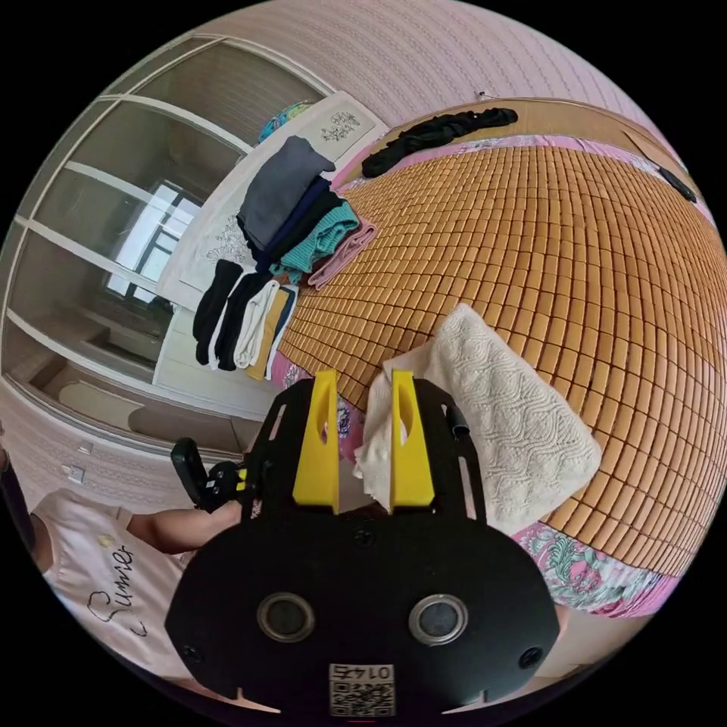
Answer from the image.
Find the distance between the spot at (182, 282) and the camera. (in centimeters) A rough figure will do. I'd say 73cm.
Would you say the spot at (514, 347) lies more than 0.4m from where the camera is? nope
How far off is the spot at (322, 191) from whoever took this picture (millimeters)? 402mm or so.
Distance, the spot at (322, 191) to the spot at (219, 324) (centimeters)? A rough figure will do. That's roughly 45cm.
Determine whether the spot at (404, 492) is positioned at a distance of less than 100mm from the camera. yep
